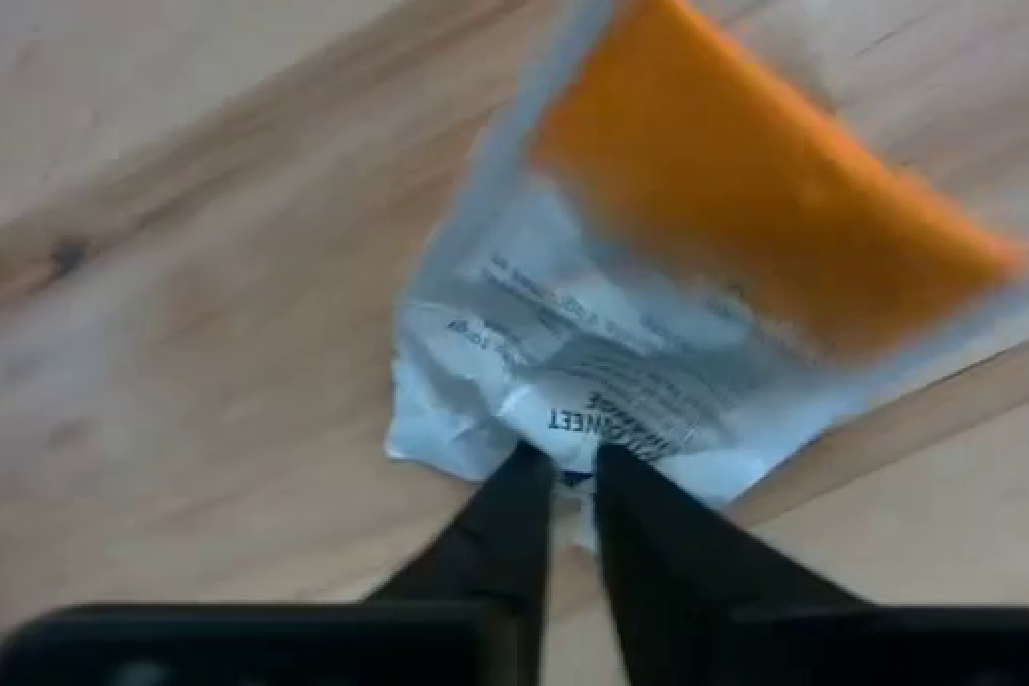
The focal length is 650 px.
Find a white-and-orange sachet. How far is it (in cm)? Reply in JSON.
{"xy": [679, 299], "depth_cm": 8.3}
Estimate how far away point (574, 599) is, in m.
0.099
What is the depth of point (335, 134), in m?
0.076
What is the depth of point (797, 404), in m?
0.088
